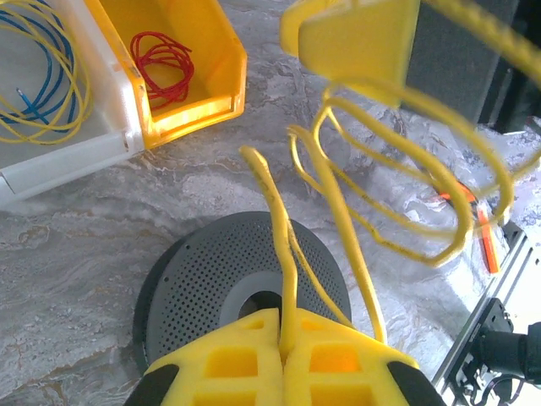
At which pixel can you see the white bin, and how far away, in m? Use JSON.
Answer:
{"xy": [76, 156], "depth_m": 0.264}

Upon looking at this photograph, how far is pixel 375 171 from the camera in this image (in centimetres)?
51.1

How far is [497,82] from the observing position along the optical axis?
4.53 inches

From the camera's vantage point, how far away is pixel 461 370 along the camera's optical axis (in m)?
0.501

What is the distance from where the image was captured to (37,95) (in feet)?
0.940

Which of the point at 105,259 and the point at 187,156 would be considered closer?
the point at 105,259

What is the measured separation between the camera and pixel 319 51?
111 mm

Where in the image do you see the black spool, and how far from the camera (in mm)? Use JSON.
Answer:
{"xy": [194, 279], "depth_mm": 265}

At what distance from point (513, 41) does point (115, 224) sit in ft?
1.015

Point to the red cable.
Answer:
(162,68)

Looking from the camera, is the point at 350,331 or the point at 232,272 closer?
the point at 350,331

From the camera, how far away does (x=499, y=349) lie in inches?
19.85

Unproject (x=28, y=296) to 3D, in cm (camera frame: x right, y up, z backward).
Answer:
(-19.6, -7.4, -26.2)

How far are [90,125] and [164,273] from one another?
0.530ft

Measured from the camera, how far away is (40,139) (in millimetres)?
269

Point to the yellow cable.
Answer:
[338, 211]

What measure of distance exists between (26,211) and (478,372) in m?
0.634

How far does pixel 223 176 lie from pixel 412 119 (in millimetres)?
393

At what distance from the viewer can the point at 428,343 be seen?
48.7 centimetres

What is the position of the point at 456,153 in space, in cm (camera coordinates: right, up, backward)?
(35.8, 9.8, -64.7)

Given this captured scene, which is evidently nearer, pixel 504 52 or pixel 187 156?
pixel 504 52
